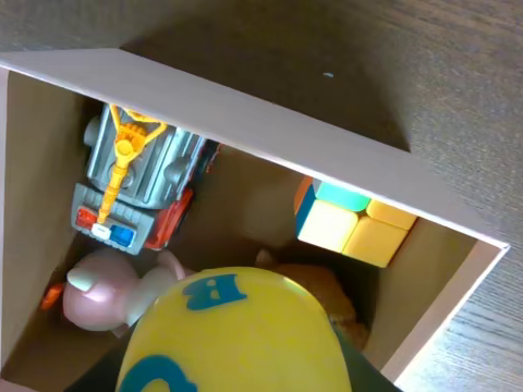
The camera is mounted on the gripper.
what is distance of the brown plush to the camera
Roughly 7.7 in.
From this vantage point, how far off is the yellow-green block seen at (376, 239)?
Roughly 6.9 in.
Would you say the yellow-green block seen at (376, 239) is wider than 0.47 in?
Yes.
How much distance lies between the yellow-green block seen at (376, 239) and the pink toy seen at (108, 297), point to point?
Roughly 6.3 in.
